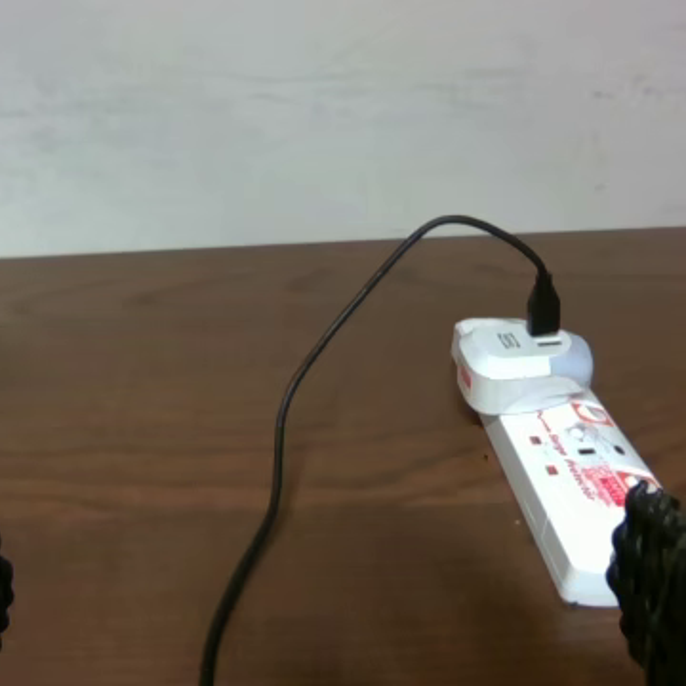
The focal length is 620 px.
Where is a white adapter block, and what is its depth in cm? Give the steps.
Location: (574, 465)
Edge pixels: (526, 520), (644, 467)
Apparent span = sqrt((644 - 526)^2 + (520 - 467)^2) = 129 px
Physical span ≈ 6.3 cm
Distance = focal length * physical span / apparent span = 620 * 6.3 / 129 = 30.3 cm
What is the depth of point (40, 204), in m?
0.59
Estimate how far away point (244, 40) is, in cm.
52.0
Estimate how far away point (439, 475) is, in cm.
33.3
